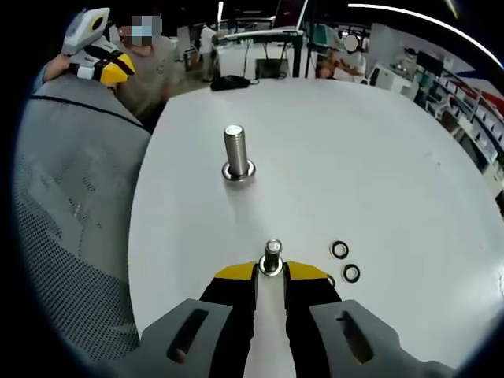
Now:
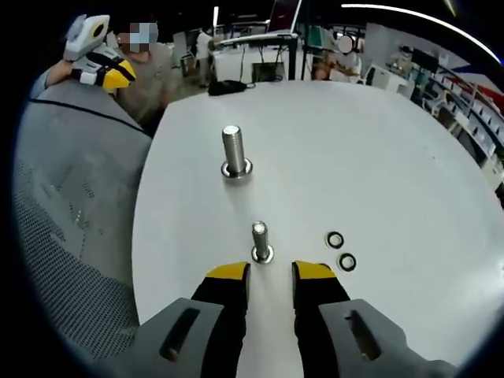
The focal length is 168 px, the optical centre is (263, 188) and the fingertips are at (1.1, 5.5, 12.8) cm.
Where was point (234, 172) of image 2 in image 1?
[236, 174]
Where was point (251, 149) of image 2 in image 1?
[253, 147]
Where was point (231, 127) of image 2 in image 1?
[234, 127]
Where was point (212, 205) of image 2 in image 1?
[212, 209]
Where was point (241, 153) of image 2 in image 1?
[244, 154]
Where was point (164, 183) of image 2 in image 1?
[162, 181]
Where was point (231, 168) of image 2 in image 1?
[232, 170]
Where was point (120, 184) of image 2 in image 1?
[119, 178]
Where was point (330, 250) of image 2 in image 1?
[334, 260]
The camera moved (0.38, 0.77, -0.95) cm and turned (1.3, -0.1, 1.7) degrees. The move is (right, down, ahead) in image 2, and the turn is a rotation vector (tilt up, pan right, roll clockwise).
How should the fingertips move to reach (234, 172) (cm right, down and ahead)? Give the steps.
In image 1: (236, 174)
Lens distortion: small
Corrected for the turn = (236, 174) rotated by (-1.3, 0.1, -1.7) degrees = (236, 179)
Disparity in y = 179 - 172 = 7 px, too small to triangulate
Estimated depth ≈ 18.4 cm
Right of the camera = (x - centre x) × depth / focal length = (234 - 263) × 18.4 / 168 = -3.2 cm
Down from the camera = (y - centre y) × depth / focal length = (172 - 188) × 18.4 / 168 = -1.8 cm
Offset = (right, down, depth) - fingertips = (-3.2, -1.8, 18.4) - (1.1, 5.5, 12.8) = (-4.3, -7.3, 5.6) cm
Would closing now pinch that exact spot? no
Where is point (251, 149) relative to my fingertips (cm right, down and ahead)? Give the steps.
In image 1: (253, 147)
Lens distortion: small
Corrected for the turn = (253, 147) rotated by (-1.3, 0.1, -1.7) degrees = (252, 151)
Disparity in y = 151 - 149 = 2 px, too small to triangulate
Estimated depth ≈ 23.9 cm
Right of the camera ≈ -1.7 cm
Down from the camera ≈ -5.8 cm
Offset = (right, down, depth) - fingertips = (-1.7, -5.8, 23.9) - (1.1, 5.5, 12.8) = (-2.8, -11.3, 11.1) cm
Would closing now pinch that exact spot? no
